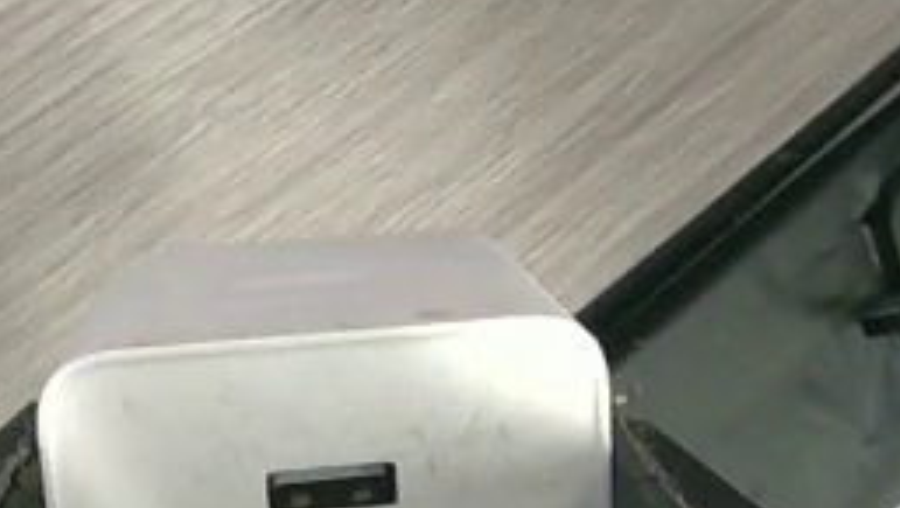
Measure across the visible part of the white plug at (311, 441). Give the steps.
Actual span ≈ 5.3 cm
Edge pixels: (44, 467), (612, 412)
Span in the image = √((612 − 44)² + (467 − 412)²) = 571 px
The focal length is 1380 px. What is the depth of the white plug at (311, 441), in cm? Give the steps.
Depth = focal length × actual span / span in the image = 1380 × 5.3 / 571 = 12.8 cm
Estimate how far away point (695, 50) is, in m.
0.336
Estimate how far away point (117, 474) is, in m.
0.128
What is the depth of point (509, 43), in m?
0.306
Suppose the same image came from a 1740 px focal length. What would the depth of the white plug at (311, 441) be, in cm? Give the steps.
Depth = focal length × actual span / span in the image = 1740 × 5.3 / 571 = 16.2 cm
